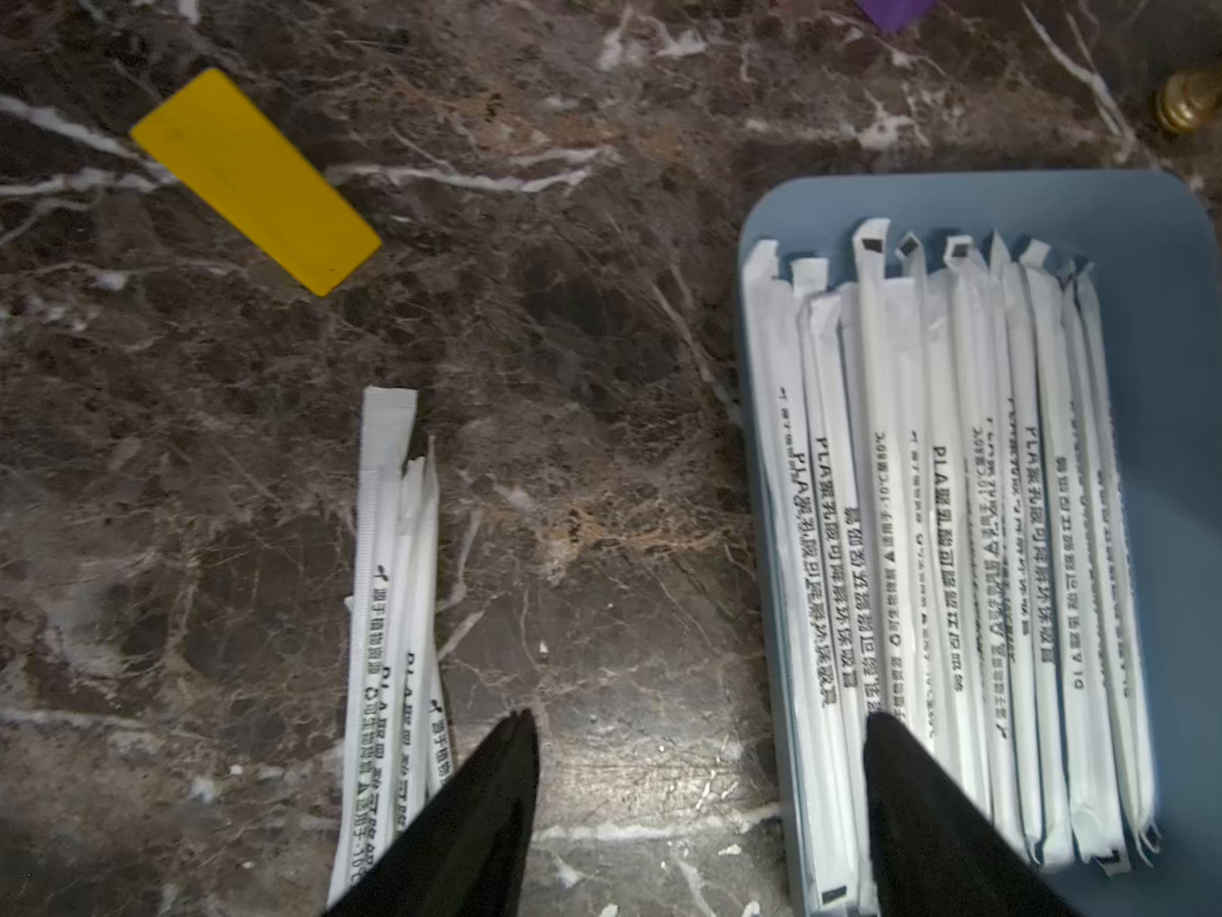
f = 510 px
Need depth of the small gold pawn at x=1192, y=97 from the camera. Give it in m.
about 0.23 meters

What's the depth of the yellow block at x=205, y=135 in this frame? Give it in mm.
about 147 millimeters

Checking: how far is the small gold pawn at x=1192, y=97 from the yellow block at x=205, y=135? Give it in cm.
about 38 centimeters

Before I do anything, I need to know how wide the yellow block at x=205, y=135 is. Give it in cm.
about 3 centimeters

